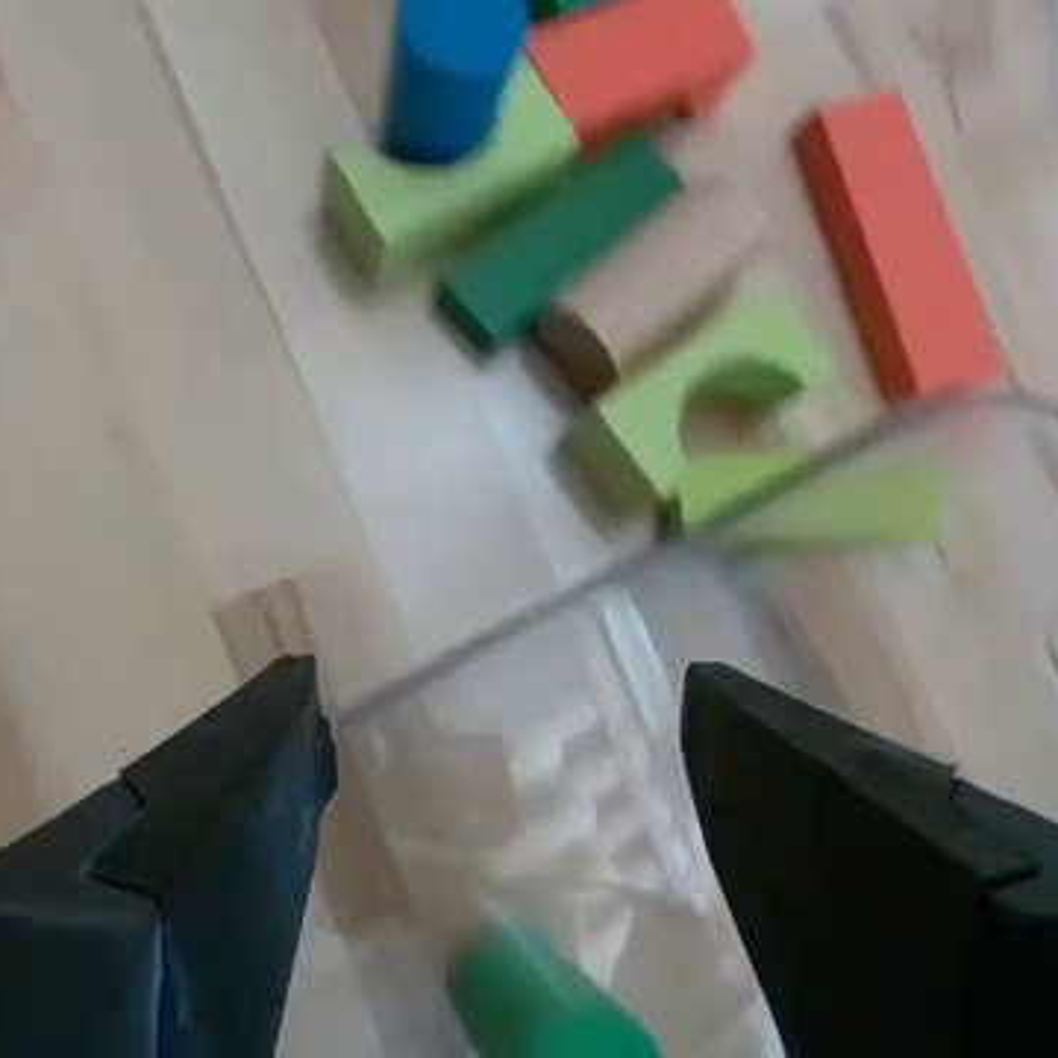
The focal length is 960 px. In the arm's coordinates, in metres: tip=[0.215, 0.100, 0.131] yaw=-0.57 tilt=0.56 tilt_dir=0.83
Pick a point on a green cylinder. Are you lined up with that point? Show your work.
Green cylinder: at (533, 994)
Spot straight below the gripper: (407, 715)
Offset right in the picture: about 0.022 m
Offset up in the picture: about -0.056 m
Picture right, in the arm's axes = (cos(yaw), sin(yaw)) = (cos(-0.57), sin(-0.57)) = (0.842, -0.540)
Picture up, in the arm's axes = (-sin(yaw), cos(yaw)) = (0.540, 0.842)
Move = offset right * picture right + offset up * picture up = 0.022 * (0.842, -0.540) + (-0.056) * (0.540, 0.842) = (-0.012, -0.059) m
Goal = tip + move = (0.215, 0.100) + (-0.012, -0.059) = (0.203, 0.041) m
Length of the move = sqrt((-0.012)^2 + (-0.059)^2) = 0.060 m
Lined up (within 0.02 m)? 0.060 >= 0.02, so no
